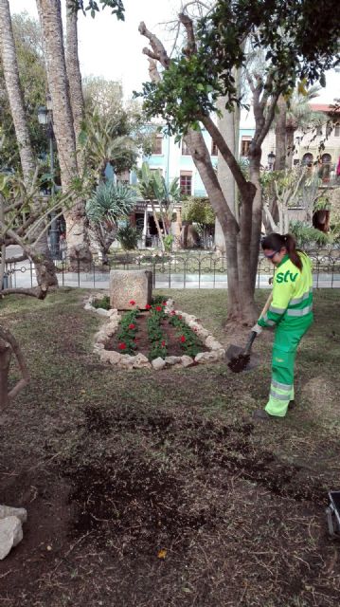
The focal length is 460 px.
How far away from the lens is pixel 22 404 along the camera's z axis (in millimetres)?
4586

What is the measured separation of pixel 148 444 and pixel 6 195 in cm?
245

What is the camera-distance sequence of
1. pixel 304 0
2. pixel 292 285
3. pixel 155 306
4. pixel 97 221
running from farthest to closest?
pixel 97 221
pixel 155 306
pixel 304 0
pixel 292 285

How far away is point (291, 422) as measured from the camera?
14.1ft

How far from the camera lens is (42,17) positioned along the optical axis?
11359 mm

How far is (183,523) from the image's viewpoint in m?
2.92

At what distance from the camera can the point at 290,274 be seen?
12.9 feet

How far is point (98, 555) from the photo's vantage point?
264 cm

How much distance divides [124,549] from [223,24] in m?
5.07

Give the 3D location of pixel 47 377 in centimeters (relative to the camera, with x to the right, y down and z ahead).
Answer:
(-141, 85, 531)

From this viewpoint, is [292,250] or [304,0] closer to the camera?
[292,250]

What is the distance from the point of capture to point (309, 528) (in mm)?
2881

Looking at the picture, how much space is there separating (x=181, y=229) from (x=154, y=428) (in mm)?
25252

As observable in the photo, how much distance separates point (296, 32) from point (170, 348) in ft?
14.2

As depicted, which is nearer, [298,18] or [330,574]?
[330,574]

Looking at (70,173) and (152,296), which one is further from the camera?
(70,173)

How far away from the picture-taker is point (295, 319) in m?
4.02

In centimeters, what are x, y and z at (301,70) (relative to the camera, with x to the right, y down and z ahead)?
(171, -301, 598)

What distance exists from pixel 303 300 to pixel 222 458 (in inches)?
59.1

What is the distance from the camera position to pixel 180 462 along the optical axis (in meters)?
3.58

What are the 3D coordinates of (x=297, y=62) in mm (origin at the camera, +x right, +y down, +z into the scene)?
(1571, -2962, 5664)

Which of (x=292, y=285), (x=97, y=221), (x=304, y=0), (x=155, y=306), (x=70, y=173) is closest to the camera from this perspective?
(x=292, y=285)

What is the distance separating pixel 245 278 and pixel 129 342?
208 centimetres
